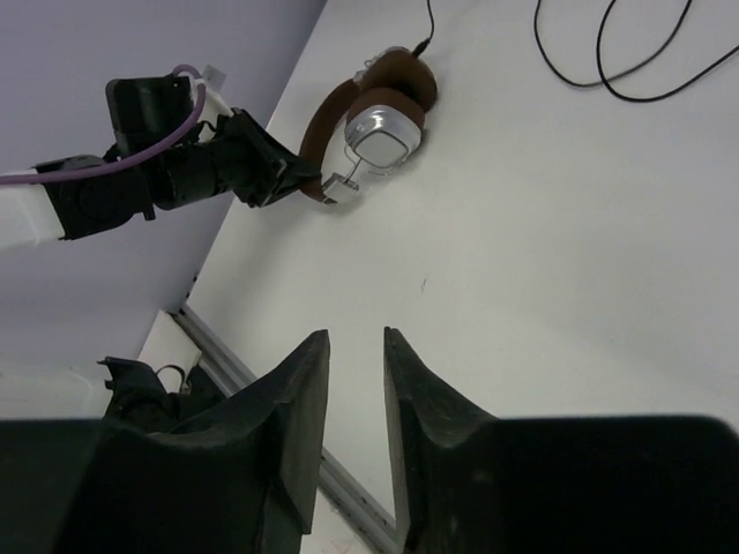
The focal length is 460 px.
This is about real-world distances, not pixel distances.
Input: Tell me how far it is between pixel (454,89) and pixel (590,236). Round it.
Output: approximately 23 centimeters
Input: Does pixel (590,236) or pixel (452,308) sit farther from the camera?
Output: pixel (452,308)
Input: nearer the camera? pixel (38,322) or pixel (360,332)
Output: pixel (360,332)
